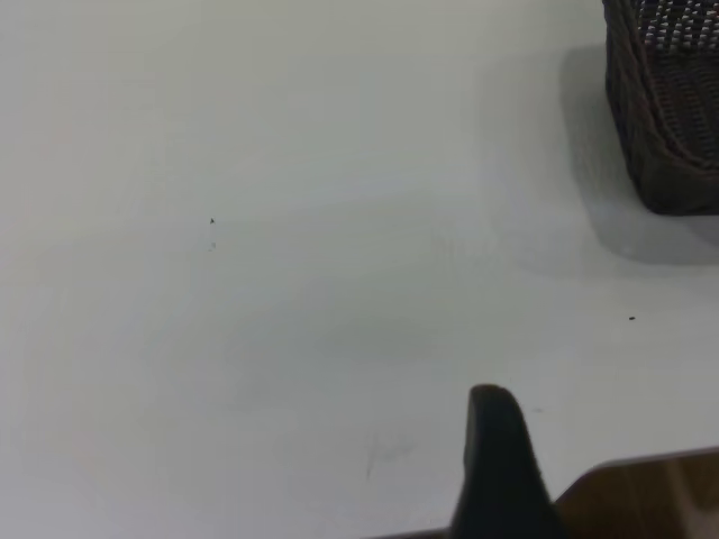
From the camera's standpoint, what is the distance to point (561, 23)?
57.1 centimetres

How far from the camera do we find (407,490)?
41.1 cm

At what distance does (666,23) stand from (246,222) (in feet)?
1.131

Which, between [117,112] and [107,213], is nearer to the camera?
[107,213]

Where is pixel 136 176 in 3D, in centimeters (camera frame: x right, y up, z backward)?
(-17.3, 7.6, -51.8)

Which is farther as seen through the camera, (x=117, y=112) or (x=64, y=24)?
(x=64, y=24)

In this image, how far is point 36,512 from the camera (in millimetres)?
413

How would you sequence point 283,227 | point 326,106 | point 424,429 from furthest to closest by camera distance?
point 326,106
point 283,227
point 424,429

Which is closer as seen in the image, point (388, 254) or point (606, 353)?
point (606, 353)

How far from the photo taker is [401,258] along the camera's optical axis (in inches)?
18.90

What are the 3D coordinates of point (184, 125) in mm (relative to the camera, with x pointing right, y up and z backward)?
(-142, 119, -537)

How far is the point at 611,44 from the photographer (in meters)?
0.475

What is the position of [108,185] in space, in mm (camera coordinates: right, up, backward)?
(-192, 69, -515)

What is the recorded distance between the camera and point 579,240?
0.481m

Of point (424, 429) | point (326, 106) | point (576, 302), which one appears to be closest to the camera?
point (424, 429)

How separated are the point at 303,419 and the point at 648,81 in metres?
0.295

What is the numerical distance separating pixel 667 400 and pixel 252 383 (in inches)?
10.25

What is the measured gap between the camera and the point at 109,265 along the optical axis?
485 millimetres

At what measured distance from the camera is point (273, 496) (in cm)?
41.2

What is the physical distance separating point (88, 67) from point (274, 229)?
8.81 inches

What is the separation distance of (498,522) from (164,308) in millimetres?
414

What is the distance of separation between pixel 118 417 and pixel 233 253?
132 millimetres

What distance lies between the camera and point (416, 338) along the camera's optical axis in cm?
45.3
